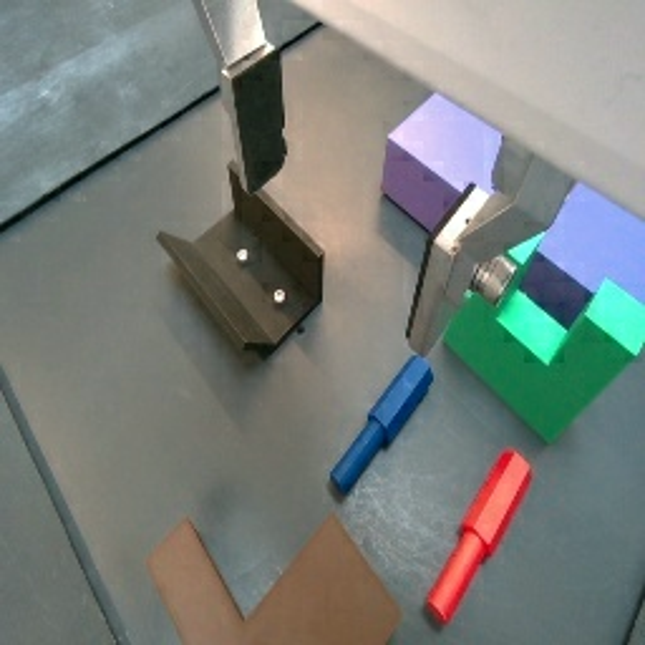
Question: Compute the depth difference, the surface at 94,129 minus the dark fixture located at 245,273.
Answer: approx. 0.065 meters

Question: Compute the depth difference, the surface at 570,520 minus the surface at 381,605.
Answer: approx. 0.050 meters

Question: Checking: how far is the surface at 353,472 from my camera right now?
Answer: approx. 0.272 meters

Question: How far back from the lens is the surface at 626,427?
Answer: approx. 0.304 meters

